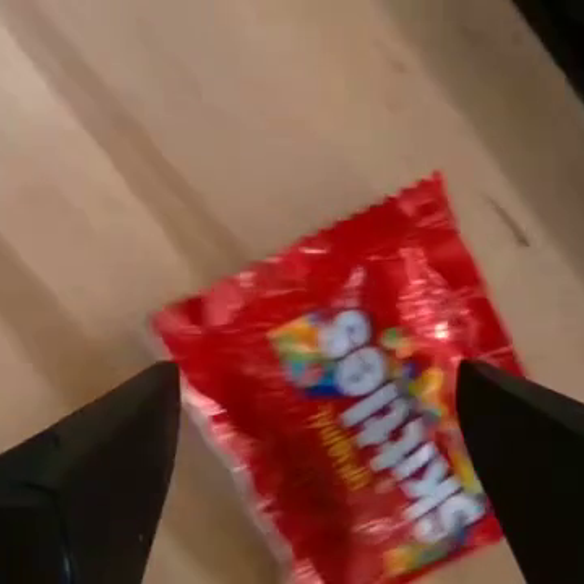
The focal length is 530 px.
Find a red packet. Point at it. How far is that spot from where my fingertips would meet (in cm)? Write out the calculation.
Where the fingertips would meet: pixel (327, 382), depth ≈ 10.9 cm
Red packet: pixel (318, 346), depth ≈ 11.7 cm
Forward = object depth - fingertip depth = 11.7 - 10.9 = 0.8 cm
Right of the fingertips ≈ -0.1 cm
Down from the fingertips ≈ -0.7 cm
Distance = √(forward² + right² + down²) = √(0.8² + (-0.1)² + (-0.7)²) = 1.1 cm
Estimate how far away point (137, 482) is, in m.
0.080
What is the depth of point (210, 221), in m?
0.124
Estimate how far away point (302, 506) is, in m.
0.117
